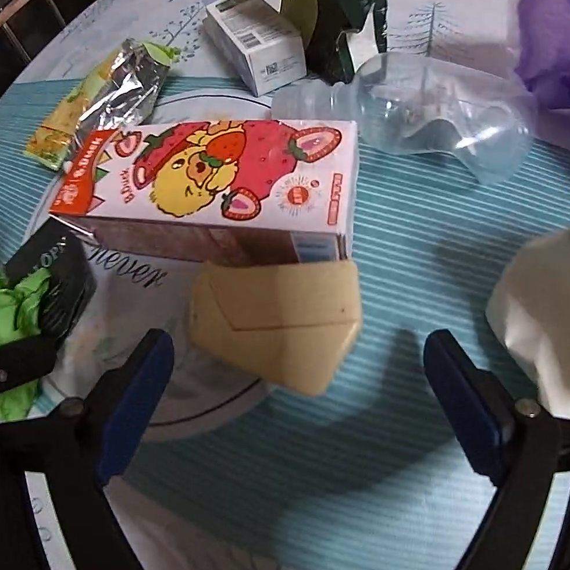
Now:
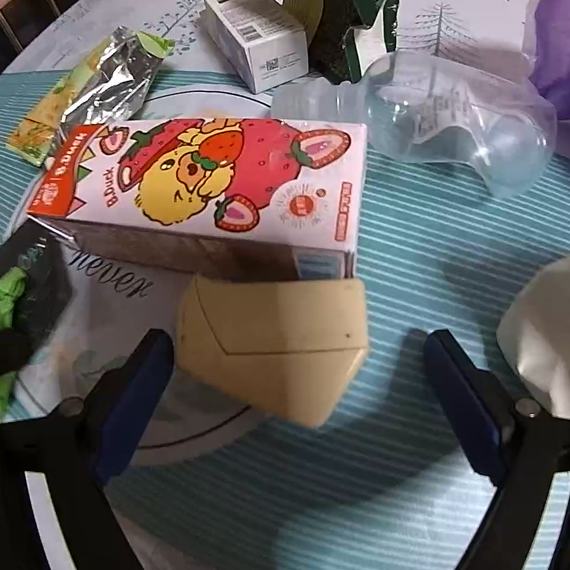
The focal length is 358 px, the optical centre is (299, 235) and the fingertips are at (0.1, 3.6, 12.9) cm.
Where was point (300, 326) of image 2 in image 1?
[299, 303]
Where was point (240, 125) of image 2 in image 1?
[242, 126]
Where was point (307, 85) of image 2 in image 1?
[305, 87]
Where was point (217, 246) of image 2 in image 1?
[224, 234]
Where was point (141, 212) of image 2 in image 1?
[155, 207]
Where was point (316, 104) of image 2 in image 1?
[313, 105]
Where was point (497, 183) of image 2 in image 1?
[483, 171]
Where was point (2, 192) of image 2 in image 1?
[20, 196]
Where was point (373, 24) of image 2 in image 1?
[363, 28]
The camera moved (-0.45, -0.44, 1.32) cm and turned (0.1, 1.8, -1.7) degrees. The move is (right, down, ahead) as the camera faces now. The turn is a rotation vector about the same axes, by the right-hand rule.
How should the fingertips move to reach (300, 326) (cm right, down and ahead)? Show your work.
In image 1: (299, 303)
Lens distortion: small
With the camera's turn undone = (299, 303) rotated by (-0.1, -1.8, 1.7) degrees = (286, 303)
Disparity in y = 303 - 326 = -23 px
Pixels from centre = 303 - 235 = 68 px
Depth = (focal length * move down - pixels from centre * move ahead) / disparity = (358 * (-0.44) - 68 * 1.32) / (-23) = (-157.52 - 89.76) / (-23) = -247.28 / (-23) = 10.8 cm
Right of the camera = (x - centre x) * depth / focal length = (300 - 299) * 10.8 / 358 = 0.0 cm
Down from the camera = (y - centre y) * depth / focal length = (326 - 235) * 10.8 / 358 = 2.7 cm
From the fingertips = (right, down, depth) - fingertips = (0.0, 2.7, 10.8) - (0.1, 3.6, 12.9) = (-0.1, -0.9, -2.1) cm
Between the fingers? maybe
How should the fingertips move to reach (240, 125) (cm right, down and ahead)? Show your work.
In image 1: (242, 126)
Lens distortion: small
With the camera's turn undone = (242, 126) rotated by (-0.1, -1.8, 1.7) degrees = (234, 124)
Disparity in x = 234 - 240 = -6 px, too small to triangulate
Estimated depth: about 12.4 cm
Right of the camera: about -2.1 cm
Down from the camera: about -4.0 cm
From the fingertips = (right, down, depth) - fingertips = (-2.1, -4.0, 12.4) - (0.1, 3.6, 12.9) = (-2.2, -7.6, -0.5) cm
Between the fingers? no
